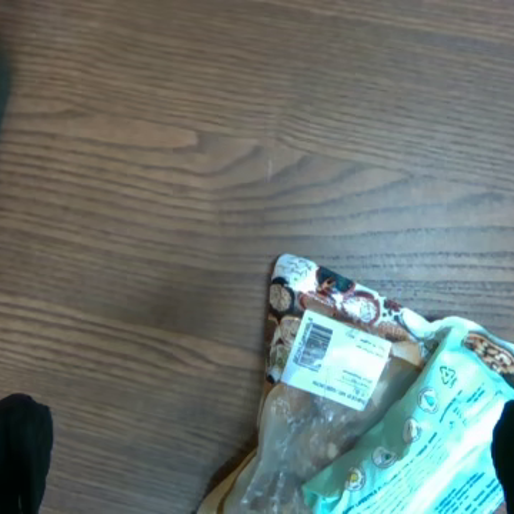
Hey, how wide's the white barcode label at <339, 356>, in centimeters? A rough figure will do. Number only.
5

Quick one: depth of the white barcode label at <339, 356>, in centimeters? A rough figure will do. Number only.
24

